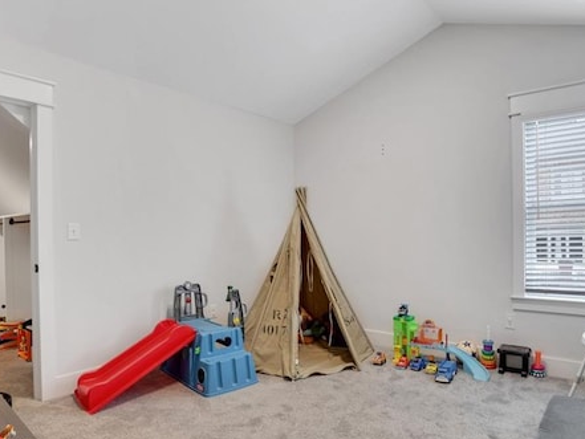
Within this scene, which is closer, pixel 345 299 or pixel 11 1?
pixel 11 1

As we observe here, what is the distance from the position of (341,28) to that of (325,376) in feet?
9.12

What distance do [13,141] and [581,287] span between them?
15.7 ft

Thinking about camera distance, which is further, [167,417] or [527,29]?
[527,29]

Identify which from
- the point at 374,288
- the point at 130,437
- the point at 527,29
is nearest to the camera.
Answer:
the point at 130,437

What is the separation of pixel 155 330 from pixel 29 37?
83.7 inches

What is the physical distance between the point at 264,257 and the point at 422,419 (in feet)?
7.69

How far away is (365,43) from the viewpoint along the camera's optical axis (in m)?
3.53

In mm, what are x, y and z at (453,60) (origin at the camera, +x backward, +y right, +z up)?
(-3455, 1405, 1381)

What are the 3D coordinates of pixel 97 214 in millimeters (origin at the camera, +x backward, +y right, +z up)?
(-3069, -1406, 31)

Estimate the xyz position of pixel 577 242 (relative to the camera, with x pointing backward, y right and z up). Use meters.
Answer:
(-2.84, 2.15, -0.17)

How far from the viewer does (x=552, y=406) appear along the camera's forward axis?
175 cm

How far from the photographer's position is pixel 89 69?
3.08 m

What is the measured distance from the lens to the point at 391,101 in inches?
150

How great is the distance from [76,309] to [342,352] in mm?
2164

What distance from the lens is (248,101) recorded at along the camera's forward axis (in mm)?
3953

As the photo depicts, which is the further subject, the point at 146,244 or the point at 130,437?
the point at 146,244

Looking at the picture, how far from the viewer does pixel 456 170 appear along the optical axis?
134 inches

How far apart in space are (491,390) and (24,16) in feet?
12.6

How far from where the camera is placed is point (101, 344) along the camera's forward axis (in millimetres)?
3039

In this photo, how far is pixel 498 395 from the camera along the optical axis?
2.55 meters

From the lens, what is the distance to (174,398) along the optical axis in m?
2.74

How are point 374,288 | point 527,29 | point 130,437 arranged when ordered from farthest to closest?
point 374,288 → point 527,29 → point 130,437
